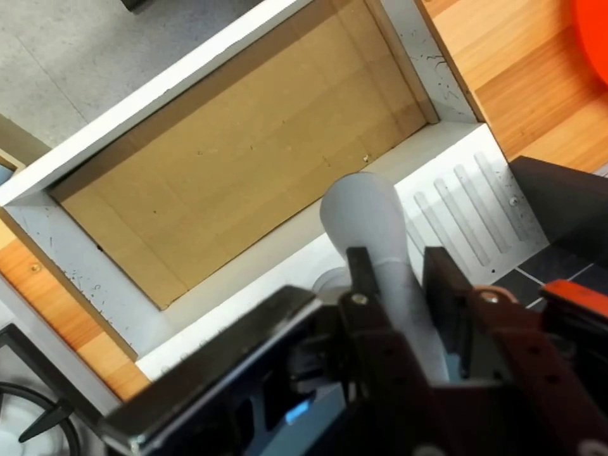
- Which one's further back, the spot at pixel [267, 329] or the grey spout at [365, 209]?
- the grey spout at [365, 209]
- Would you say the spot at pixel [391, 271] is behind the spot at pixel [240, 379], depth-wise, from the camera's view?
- yes
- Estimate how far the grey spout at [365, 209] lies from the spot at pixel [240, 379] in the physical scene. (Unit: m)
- about 0.108m
